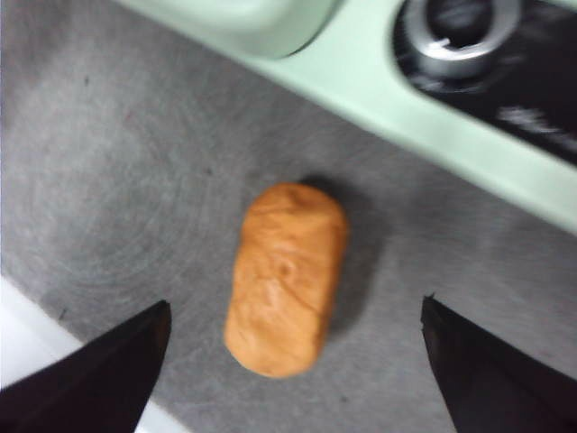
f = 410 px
Q: Grasp planning: width of the potato at 287,279? (Unit: mm) Roughly is fine. Write numbers in words.
A: Forty-nine millimetres
Q: So how long's the potato at 287,279? (Unit: mm) Roughly is fine. Write numbers in words.
A: Ninety millimetres
Q: What depth does the camera see the potato at 287,279 at? (Unit: mm) Roughly is fine. Write numbers in words.
A: One hundred eighty millimetres
